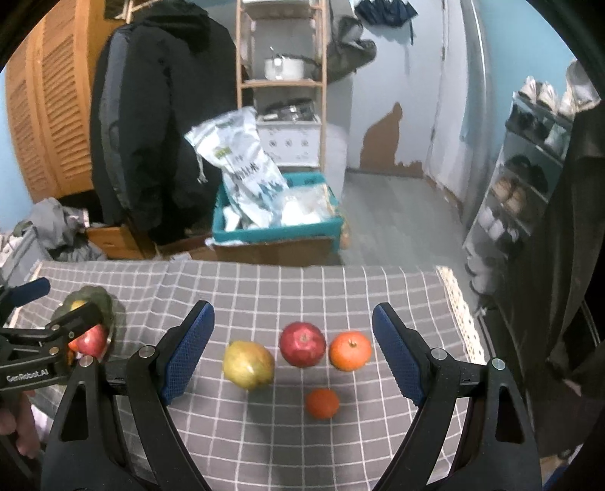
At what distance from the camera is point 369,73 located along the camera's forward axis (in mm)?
1189

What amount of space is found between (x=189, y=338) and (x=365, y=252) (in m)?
1.034

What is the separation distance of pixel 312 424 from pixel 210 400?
0.504 ft

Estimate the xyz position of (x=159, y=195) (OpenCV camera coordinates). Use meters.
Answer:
(-0.428, -0.158, 0.654)

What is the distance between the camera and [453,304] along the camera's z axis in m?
0.361

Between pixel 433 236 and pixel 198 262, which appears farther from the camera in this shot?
pixel 433 236

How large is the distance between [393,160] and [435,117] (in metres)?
0.519

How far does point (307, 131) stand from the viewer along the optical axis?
72.7 cm

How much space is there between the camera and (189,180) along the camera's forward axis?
67.8 centimetres

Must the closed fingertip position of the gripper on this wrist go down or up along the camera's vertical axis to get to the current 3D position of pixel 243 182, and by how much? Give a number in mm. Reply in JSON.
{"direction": "up", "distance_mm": 205}

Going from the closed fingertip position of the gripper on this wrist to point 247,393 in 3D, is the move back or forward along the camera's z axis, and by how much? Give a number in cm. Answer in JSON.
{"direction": "forward", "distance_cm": 16.4}

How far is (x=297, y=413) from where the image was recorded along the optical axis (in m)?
0.270

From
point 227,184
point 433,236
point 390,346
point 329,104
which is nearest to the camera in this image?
point 390,346

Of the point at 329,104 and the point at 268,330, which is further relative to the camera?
the point at 329,104

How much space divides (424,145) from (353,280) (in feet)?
5.463

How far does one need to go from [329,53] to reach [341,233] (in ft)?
2.139

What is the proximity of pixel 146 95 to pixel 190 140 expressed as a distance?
0.213m

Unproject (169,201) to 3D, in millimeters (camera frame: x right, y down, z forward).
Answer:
(-433, -152, 731)

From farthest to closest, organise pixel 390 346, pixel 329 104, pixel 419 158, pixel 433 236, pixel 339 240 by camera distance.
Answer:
pixel 419 158 > pixel 433 236 > pixel 329 104 > pixel 339 240 > pixel 390 346

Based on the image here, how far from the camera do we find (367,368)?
0.321m

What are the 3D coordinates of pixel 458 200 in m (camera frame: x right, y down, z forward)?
(1.229, -0.327, 1.385)

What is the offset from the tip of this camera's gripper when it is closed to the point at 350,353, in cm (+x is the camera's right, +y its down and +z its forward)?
(8.1, 11.8, 16.8)

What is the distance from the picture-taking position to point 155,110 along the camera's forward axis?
0.490 meters

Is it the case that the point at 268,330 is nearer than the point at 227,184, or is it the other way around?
the point at 268,330

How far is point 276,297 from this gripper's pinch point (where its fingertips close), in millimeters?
298

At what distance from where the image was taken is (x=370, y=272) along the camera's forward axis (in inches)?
17.13

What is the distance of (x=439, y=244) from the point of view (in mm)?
1085
